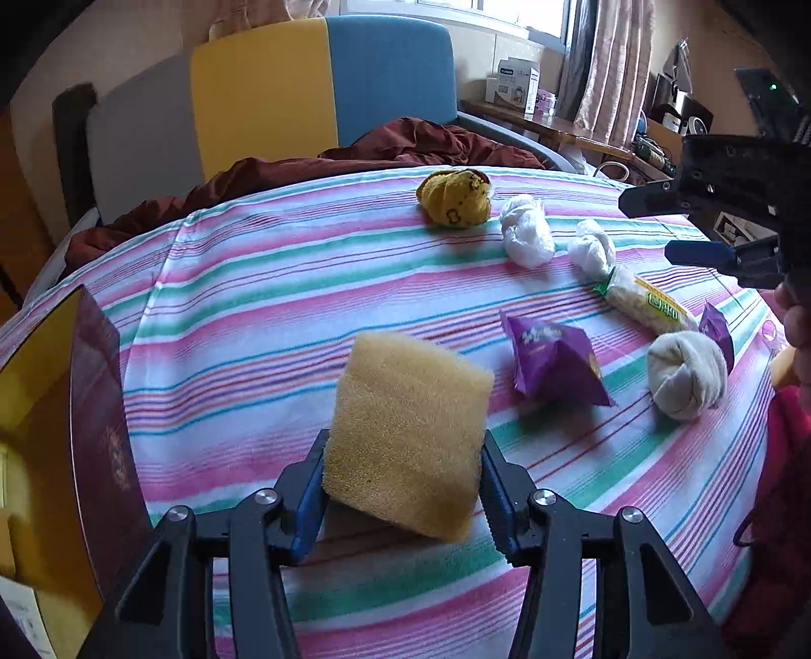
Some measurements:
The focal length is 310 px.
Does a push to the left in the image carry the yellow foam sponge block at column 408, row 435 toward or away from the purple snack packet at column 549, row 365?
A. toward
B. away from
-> B
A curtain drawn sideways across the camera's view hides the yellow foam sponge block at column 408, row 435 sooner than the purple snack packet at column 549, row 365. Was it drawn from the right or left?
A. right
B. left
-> B
